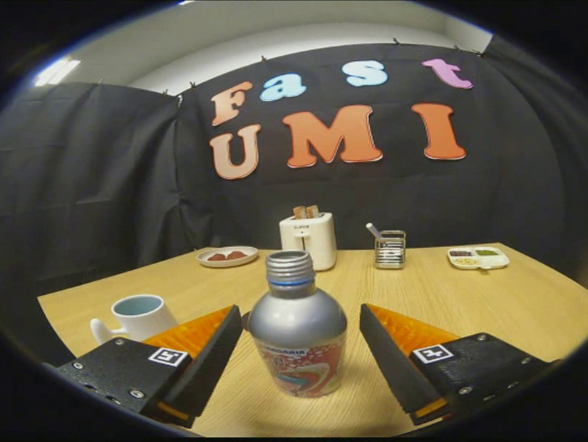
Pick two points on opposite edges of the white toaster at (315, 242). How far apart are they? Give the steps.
Actual size ≈ 14.4 cm
Edge pixels: (282, 246), (335, 240)
Apparent size = √((335 − 282)² + (246 − 240)²) = 53 px
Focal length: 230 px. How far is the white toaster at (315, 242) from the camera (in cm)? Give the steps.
Depth = focal length × actual size / apparent size = 230 × 14.4 / 53 = 62.5 cm
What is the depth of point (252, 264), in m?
0.728
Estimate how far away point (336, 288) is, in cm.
49.3
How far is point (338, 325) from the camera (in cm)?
15.3
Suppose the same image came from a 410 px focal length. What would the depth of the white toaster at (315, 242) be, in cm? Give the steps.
Depth = focal length × actual size / apparent size = 410 × 14.4 / 53 = 111.4 cm
